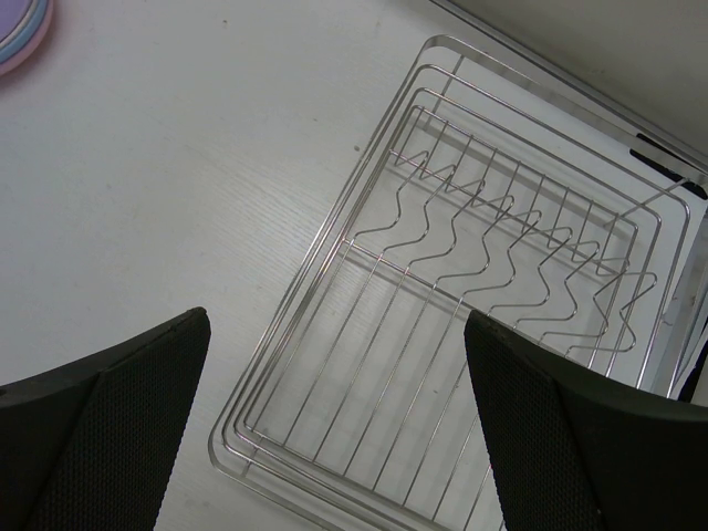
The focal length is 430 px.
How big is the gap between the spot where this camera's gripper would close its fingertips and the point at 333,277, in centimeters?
28.8

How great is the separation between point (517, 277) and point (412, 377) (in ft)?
0.509

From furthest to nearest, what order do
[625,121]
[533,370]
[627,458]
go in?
[625,121]
[533,370]
[627,458]

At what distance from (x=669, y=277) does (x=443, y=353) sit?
10.81 inches

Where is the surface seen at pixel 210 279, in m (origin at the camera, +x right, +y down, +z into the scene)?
(-0.141, 0.007, 0.424)

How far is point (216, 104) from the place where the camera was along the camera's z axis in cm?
45.9

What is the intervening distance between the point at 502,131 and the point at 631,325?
0.255 m

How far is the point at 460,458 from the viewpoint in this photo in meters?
0.417

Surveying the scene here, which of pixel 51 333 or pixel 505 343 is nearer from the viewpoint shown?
pixel 505 343

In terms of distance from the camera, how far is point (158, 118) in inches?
17.65

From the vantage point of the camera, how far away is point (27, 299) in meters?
0.401

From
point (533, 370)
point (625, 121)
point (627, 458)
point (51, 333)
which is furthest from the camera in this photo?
point (625, 121)

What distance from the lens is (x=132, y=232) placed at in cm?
42.4

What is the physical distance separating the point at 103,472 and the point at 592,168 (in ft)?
1.783

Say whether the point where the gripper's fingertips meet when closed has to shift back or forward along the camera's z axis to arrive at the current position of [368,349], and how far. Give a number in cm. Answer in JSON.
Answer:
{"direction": "forward", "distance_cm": 27.7}

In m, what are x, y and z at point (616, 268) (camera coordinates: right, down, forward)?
(0.288, -0.004, 0.472)

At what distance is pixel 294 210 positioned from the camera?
44.7 cm

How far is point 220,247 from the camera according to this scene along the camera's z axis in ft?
1.415

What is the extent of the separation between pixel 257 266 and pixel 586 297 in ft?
1.147

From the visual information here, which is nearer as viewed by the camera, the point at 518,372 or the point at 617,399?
the point at 617,399

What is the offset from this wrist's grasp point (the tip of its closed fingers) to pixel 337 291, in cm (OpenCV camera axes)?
(-1.0, 0.3, 28.6)

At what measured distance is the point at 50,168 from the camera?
426 millimetres

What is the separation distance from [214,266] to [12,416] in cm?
37.5

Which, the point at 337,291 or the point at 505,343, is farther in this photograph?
the point at 337,291

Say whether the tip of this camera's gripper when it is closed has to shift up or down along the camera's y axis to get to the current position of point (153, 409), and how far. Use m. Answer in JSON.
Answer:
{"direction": "down", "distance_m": 0.018}

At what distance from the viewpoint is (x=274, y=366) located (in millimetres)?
415

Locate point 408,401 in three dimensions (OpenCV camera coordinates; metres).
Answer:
(0.053, 0.126, 0.423)
